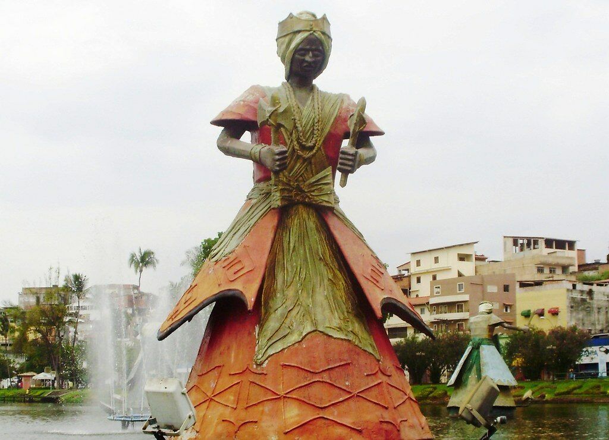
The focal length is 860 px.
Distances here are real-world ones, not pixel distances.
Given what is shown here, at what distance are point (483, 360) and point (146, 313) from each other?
33651mm

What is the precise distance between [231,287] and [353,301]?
1142mm

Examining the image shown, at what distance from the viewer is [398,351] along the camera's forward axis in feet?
163

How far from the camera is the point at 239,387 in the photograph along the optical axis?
7.33 metres

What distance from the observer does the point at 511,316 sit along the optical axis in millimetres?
57062

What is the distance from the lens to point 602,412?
27328 mm

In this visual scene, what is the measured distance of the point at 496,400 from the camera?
9992mm

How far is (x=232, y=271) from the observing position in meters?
7.78

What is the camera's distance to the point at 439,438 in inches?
647

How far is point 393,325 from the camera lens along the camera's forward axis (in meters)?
62.6

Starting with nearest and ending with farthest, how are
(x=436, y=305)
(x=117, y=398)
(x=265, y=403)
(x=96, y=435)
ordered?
(x=265, y=403)
(x=96, y=435)
(x=117, y=398)
(x=436, y=305)

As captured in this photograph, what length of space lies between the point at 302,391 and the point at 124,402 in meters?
24.2

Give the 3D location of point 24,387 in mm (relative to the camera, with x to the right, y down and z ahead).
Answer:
(-22538, 13485, 69375)

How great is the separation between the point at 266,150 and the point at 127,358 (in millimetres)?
30819

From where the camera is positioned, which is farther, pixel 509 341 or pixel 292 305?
pixel 509 341

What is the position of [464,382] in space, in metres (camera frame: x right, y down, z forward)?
(1.88, 1.91, 10.10)

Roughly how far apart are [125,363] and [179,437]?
28.0 meters

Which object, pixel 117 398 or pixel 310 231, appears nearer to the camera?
pixel 310 231

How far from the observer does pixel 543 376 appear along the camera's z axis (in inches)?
1928

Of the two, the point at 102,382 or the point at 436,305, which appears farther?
the point at 436,305

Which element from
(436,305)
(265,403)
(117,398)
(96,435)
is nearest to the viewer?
(265,403)

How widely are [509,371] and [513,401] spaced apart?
0.37 metres

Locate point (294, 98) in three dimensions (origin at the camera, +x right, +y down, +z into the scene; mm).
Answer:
(-94, -1162, 8227)
